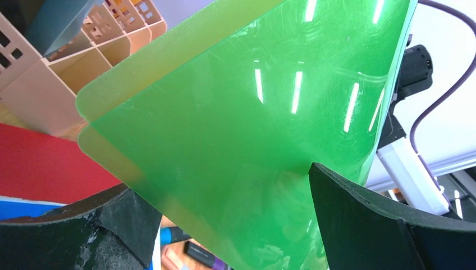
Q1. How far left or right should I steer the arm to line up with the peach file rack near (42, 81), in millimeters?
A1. 210 mm left

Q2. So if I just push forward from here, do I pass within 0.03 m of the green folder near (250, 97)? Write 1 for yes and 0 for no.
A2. 0

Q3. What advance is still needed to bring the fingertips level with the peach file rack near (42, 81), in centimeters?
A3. 12.3 cm

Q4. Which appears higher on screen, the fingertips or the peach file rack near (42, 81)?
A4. the peach file rack near (42, 81)

